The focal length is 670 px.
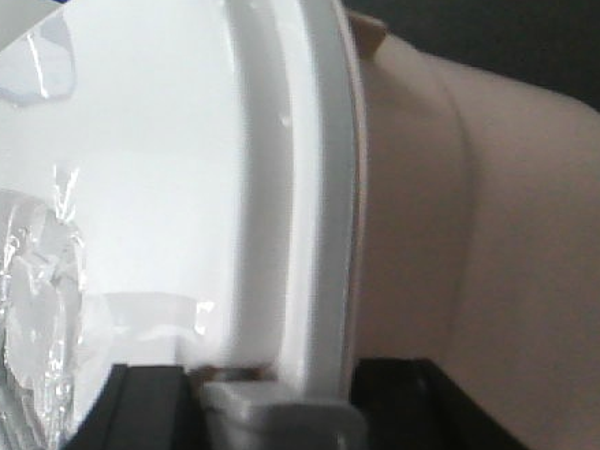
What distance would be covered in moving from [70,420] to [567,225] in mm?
125

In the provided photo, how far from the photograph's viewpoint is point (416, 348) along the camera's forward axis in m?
0.140

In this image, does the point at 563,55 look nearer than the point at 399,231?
No

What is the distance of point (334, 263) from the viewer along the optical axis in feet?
0.323

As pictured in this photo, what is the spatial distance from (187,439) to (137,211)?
5.6 cm

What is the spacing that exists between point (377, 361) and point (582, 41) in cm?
20.7

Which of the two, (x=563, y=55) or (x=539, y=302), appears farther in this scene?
(x=563, y=55)

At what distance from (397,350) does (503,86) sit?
0.259 ft

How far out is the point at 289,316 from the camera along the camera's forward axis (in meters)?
0.100

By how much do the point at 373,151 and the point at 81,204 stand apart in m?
0.071

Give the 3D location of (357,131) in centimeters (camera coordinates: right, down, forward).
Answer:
(0.8, -1.4, 10.1)

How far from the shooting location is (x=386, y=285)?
0.443 ft

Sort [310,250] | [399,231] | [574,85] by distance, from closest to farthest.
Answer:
[310,250], [399,231], [574,85]

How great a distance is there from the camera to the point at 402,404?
0.098m

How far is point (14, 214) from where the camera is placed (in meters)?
0.196

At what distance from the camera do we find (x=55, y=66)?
0.577ft

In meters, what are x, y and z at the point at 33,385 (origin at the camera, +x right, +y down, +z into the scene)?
(-0.070, 0.042, 0.176)

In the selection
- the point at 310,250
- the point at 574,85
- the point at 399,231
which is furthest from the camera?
the point at 574,85

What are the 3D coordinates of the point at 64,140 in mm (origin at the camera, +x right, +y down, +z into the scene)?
(-59, -21, 168)

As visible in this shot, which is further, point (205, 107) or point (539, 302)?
point (539, 302)

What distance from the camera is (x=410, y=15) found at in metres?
0.363

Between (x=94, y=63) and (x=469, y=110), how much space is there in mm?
87

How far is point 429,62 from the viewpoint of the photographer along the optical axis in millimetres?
158
